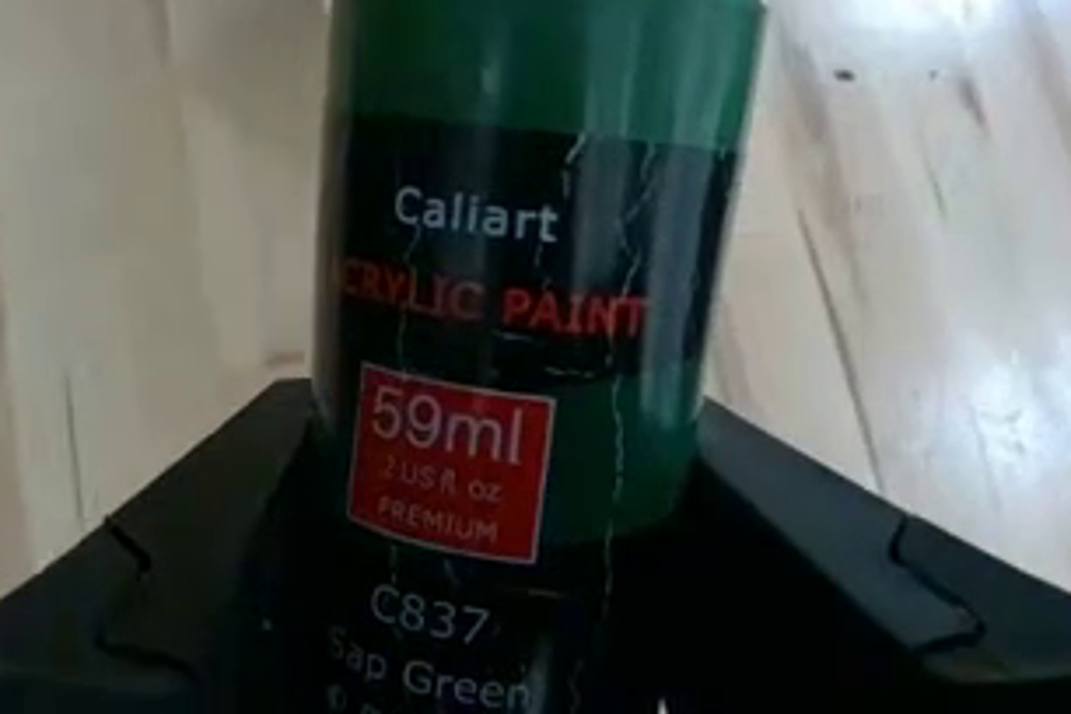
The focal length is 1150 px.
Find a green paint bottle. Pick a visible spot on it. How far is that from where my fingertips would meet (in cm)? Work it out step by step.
Where the fingertips would meet: pixel (497, 438), depth ≈ 10.9 cm
Green paint bottle: pixel (547, 47), depth ≈ 7.5 cm
Forward = object depth - fingertip depth = 7.5 - 10.9 = -3.4 cm
Right of the fingertips ≈ 0.0 cm
Down from the fingertips ≈ -3.1 cm
Straight-line distance = √(forward² + right² + down²) = √((-3.4)² + 0.0² + (-3.1)²) = 4.6 cm
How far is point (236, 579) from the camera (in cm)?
6.8
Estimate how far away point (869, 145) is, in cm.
35.1
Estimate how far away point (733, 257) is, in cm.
32.1
